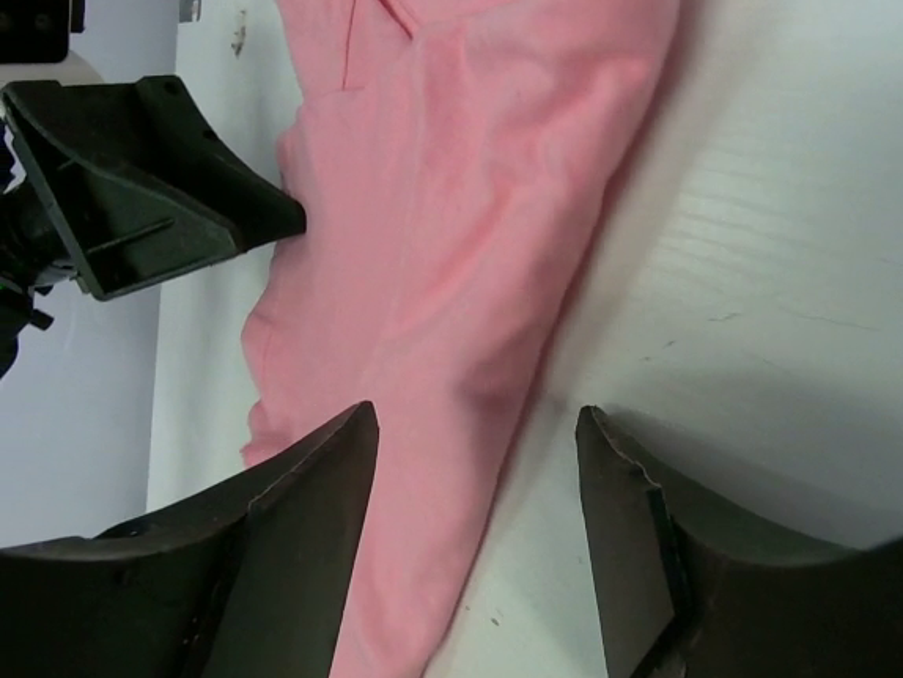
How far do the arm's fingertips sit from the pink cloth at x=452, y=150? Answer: 8.2 cm
